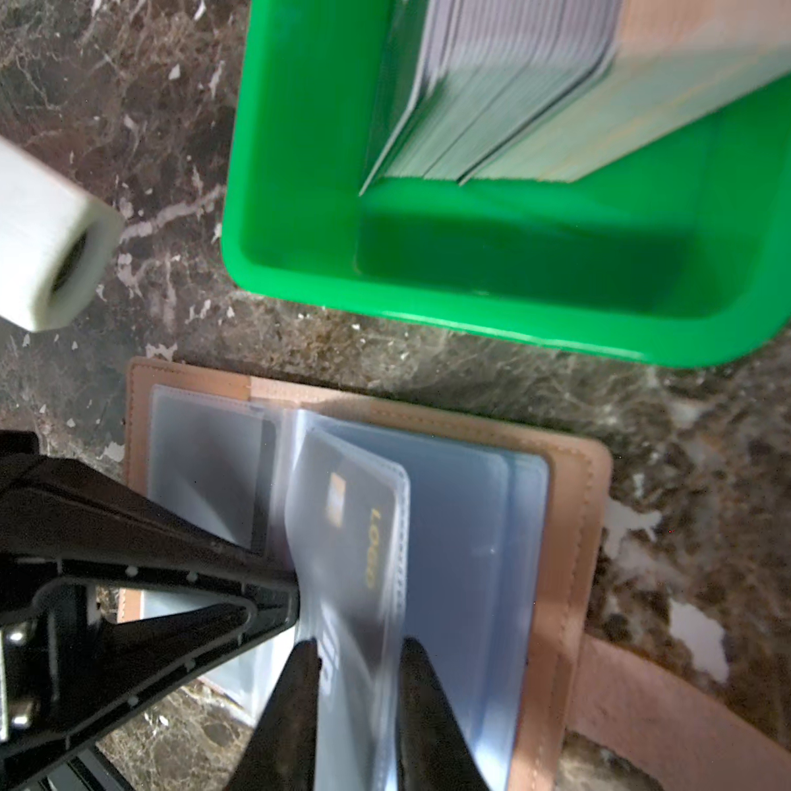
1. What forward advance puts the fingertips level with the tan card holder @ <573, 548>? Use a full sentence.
Moving straight along its axis, the tool tip reaches the level of the tan card holder @ <573, 548> after 0.010 meters.
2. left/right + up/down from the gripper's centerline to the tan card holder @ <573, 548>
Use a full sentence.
For the TCP to aim directly at the tan card holder @ <573, 548>, the required in-plane correction is 0.049 meters right and 0.020 meters up.
